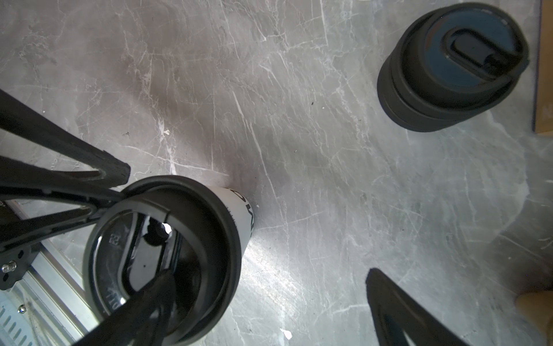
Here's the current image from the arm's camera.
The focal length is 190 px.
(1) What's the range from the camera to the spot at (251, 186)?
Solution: 21.6 cm, roughly.
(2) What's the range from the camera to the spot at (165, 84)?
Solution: 23.6 cm, roughly.
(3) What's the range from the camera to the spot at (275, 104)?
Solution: 21.7 cm, roughly.
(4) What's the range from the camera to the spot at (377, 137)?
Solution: 20.1 cm, roughly.
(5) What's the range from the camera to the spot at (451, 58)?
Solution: 14.5 cm, roughly.
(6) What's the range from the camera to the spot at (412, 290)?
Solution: 19.0 cm, roughly.
